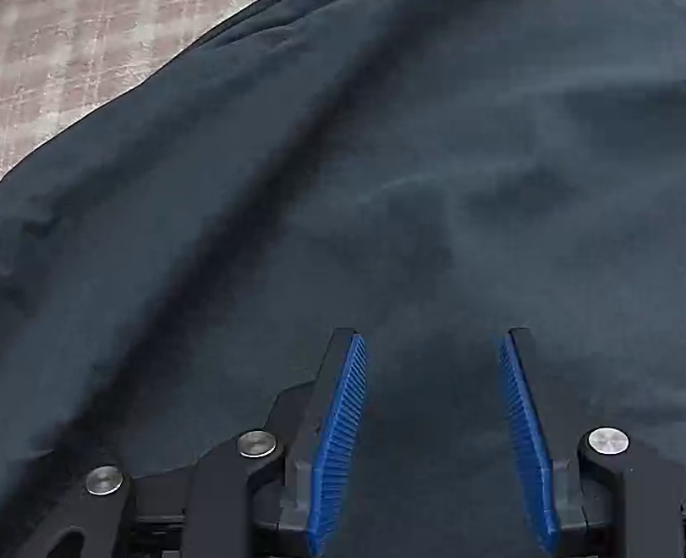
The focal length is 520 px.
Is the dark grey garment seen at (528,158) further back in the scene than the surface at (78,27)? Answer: No.
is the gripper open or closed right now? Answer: it's open
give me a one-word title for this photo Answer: fabric
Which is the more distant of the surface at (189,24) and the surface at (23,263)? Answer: surface at (189,24)
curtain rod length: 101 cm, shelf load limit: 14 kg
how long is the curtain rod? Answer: 101 cm
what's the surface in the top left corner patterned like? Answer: it has a faded pinkish and off-white checked pattern.
